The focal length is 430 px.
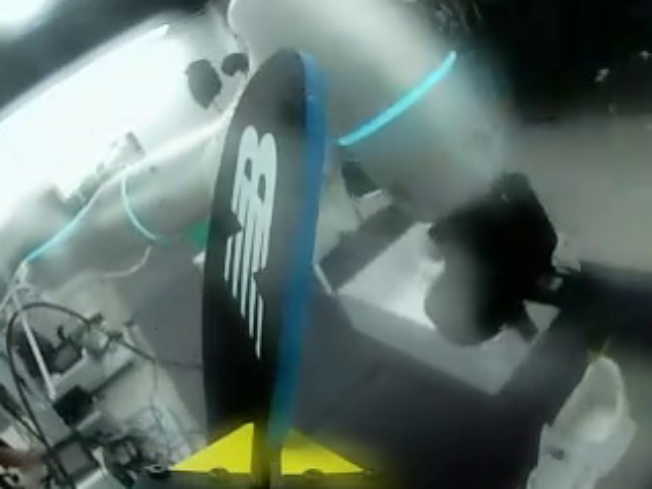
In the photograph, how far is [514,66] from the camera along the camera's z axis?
3.887 m

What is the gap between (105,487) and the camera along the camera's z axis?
1533 mm

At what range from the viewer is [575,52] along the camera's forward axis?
3.482 m

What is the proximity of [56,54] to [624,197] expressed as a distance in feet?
16.704

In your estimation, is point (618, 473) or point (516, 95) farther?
point (516, 95)

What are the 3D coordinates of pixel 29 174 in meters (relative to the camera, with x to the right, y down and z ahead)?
(-2.966, -0.752, 3.590)

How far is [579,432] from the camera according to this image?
0.384 m

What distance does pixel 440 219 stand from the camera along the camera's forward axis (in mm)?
273

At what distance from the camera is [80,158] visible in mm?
3849

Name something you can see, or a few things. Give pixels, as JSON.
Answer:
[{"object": "insole", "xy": [256, 244]}]

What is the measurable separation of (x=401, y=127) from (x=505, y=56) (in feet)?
14.072

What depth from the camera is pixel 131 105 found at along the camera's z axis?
4.095m

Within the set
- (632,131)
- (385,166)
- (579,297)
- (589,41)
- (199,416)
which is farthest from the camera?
(589,41)

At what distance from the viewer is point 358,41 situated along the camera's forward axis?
0.211 metres

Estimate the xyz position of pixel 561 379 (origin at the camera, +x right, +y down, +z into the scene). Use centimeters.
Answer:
(34.7, 18.8, 53.9)

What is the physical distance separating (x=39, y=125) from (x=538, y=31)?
17.078ft

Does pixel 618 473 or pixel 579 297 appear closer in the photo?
pixel 618 473

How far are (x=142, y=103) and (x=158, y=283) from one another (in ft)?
10.101
